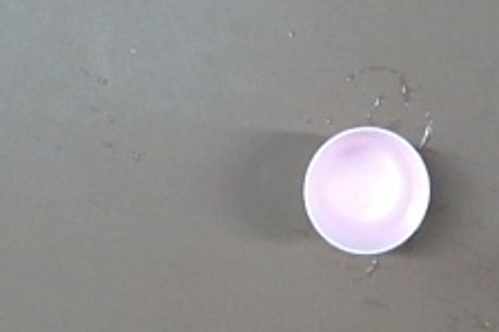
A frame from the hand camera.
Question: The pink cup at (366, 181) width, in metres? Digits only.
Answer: 0.079

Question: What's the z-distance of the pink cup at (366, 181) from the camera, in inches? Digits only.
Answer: 22.6

